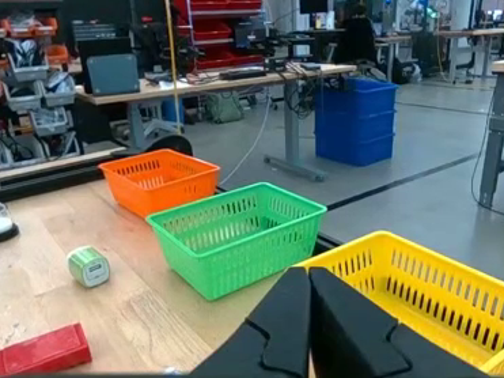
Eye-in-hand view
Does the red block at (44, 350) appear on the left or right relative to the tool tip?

Left for the red block at (44, 350).

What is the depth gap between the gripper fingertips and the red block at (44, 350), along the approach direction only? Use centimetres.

Close to 17.2 centimetres.

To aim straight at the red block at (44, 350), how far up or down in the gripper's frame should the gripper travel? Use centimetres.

Go 15.4 centimetres down.

